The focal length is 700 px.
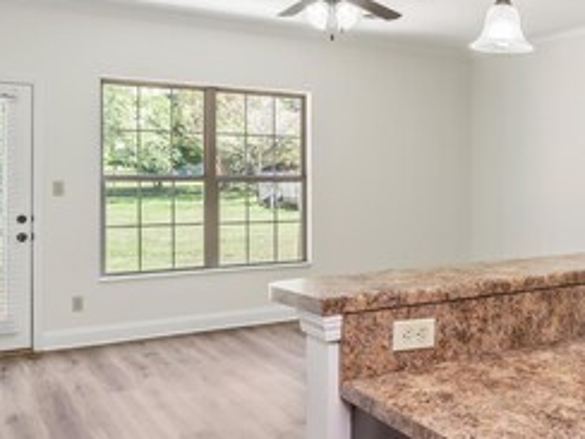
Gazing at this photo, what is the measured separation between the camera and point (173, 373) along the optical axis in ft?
17.7

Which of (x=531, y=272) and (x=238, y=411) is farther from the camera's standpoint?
(x=238, y=411)

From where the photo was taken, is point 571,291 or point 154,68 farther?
point 154,68

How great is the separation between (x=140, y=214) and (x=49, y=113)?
41.6 inches

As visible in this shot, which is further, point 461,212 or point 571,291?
point 461,212

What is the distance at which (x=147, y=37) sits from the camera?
6.33 metres

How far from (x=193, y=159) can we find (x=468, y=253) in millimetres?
3133

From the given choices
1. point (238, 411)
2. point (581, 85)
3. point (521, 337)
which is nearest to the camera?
point (521, 337)

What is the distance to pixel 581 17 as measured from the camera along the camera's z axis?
5.55 metres

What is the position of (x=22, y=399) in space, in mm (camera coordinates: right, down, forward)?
(-1573, 1099, 4983)

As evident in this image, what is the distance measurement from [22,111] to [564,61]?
15.0ft

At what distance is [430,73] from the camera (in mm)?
7341

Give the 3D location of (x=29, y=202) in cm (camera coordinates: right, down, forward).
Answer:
(-190, -14, 608)

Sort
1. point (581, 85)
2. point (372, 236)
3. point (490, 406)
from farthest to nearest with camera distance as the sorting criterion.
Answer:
point (372, 236)
point (581, 85)
point (490, 406)

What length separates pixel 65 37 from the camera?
20.0 ft

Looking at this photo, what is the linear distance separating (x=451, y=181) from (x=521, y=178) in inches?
35.9

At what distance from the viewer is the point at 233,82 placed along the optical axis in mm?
6626

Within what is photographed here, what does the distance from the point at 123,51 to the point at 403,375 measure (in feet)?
17.0

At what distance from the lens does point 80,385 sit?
5.24 meters

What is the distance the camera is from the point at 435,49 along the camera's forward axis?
7.27m

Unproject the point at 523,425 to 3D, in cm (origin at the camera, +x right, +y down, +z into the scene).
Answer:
(45, 40, 132)

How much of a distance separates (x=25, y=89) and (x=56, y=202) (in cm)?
89

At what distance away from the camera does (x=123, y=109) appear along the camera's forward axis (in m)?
6.40
